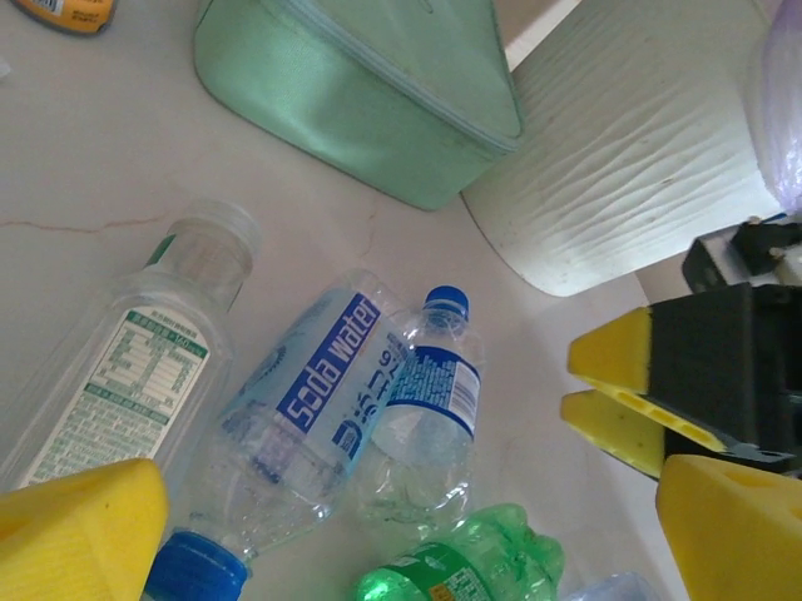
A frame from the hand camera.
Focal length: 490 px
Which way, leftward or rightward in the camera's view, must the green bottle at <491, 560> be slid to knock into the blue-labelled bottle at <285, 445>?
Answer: Leftward.
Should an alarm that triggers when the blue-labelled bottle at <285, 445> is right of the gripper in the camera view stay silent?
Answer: Yes.
